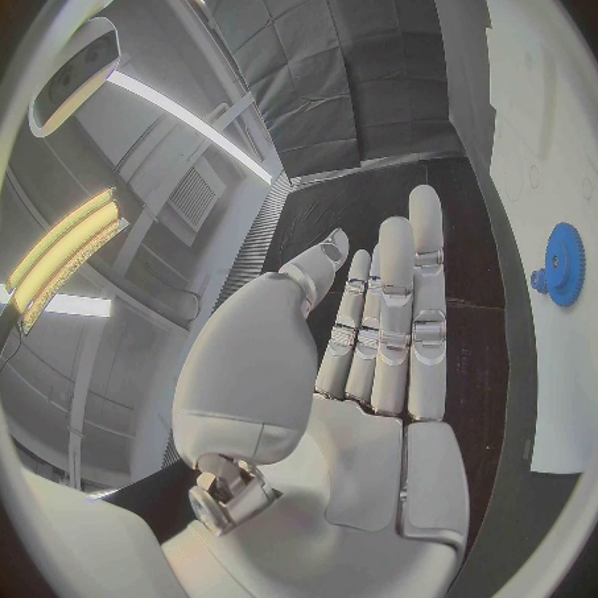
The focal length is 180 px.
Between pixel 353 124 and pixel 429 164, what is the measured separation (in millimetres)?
525

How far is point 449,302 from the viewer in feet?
1.913

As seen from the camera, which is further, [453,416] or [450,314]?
[450,314]

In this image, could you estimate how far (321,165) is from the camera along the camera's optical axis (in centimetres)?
120.6

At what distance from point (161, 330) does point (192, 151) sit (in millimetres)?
1316

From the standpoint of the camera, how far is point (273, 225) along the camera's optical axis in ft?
4.206

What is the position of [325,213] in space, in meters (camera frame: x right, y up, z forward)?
(0.163, 0.430, 1.065)

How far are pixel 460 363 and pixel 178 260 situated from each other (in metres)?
1.960

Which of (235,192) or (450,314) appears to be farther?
(235,192)

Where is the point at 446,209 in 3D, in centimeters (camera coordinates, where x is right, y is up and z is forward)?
(74.8, 36.6, 68.1)

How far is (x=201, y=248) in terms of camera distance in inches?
60.37

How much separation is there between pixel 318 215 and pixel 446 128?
3.119 feet

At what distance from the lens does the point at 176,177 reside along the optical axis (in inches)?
48.31

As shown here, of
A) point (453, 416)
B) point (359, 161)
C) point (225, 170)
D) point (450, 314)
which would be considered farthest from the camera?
point (225, 170)

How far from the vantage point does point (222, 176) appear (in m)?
1.656

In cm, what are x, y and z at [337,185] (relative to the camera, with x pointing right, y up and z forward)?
(26.1, 63.1, 113.4)

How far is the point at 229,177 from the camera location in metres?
1.724

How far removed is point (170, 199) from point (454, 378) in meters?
2.117

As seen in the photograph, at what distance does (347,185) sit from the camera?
42.60 inches

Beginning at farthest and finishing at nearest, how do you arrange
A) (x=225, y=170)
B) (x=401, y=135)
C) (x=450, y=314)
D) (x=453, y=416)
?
(x=225, y=170), (x=401, y=135), (x=450, y=314), (x=453, y=416)

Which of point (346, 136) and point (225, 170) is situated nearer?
point (346, 136)

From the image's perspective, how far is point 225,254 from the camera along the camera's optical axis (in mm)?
1657

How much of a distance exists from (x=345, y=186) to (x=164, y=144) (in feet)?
5.180
